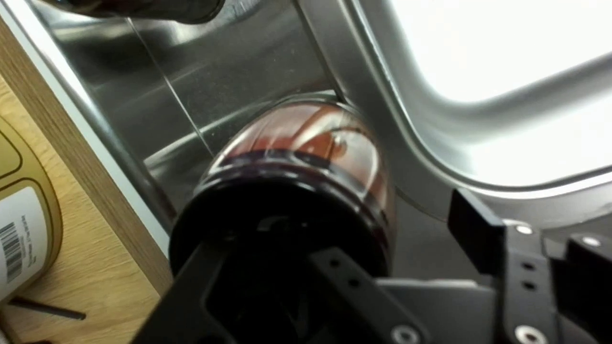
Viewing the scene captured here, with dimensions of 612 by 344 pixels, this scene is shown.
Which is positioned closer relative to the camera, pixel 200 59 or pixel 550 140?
pixel 200 59

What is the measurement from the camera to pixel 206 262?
101mm

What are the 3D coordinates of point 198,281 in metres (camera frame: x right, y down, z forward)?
(-0.029, 0.029, 0.093)

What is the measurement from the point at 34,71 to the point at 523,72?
384 mm

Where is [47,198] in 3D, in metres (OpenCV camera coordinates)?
(-0.175, 0.017, 0.236)

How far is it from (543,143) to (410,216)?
0.437ft

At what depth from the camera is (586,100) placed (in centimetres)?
30.2

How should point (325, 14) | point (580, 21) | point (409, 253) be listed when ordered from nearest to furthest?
point (325, 14), point (409, 253), point (580, 21)

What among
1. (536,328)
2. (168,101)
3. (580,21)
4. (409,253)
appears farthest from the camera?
(580,21)

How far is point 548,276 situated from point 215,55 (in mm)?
189

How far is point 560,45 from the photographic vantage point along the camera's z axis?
31.0 centimetres

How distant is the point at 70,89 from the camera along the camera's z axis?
0.161 m

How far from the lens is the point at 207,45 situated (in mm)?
203

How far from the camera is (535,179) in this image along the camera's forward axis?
9.07 inches

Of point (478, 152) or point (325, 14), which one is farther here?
point (478, 152)

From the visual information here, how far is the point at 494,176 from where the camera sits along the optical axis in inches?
9.33

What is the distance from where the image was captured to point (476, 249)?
138 mm

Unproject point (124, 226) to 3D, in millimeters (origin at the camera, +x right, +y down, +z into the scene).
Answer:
(-134, 38, 254)

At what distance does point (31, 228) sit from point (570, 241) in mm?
287

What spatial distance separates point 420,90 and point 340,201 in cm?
23.4

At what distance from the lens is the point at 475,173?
237 millimetres

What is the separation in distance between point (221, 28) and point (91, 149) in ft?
0.418
